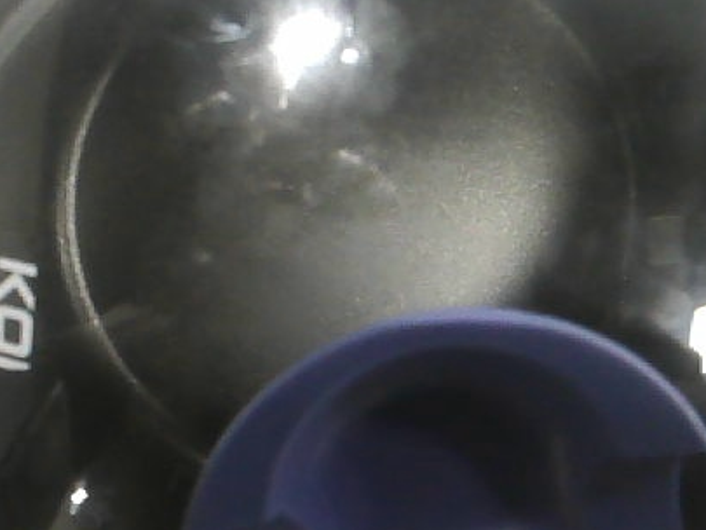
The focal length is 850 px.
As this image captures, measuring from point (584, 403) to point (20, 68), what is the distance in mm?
110

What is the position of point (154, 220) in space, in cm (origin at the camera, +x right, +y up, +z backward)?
(-4.8, 1.1, -20.8)

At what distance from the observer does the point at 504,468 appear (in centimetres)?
10.1

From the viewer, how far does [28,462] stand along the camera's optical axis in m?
0.094

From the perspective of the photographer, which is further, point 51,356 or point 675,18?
point 51,356

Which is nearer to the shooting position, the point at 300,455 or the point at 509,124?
the point at 300,455

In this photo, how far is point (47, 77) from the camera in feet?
0.579

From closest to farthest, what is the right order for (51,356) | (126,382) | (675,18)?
(675,18) → (51,356) → (126,382)

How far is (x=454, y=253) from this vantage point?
216 millimetres

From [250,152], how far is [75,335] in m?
0.062

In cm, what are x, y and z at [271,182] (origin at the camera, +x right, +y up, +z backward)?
(-2.0, 2.0, -20.7)

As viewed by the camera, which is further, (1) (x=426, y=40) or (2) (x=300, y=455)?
(1) (x=426, y=40)

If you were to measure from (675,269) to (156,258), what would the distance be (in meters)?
0.127

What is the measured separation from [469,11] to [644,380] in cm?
13.1

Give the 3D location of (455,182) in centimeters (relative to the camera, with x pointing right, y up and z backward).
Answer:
(2.6, 2.1, -21.1)

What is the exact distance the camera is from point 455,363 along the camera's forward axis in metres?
0.092

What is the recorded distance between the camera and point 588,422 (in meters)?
0.093

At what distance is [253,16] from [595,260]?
0.105m

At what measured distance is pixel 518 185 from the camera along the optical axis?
0.697ft

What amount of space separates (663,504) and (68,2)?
12.1cm

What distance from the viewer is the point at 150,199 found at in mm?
207

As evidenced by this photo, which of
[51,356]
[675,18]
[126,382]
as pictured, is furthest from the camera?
[126,382]

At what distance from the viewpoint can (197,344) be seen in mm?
219
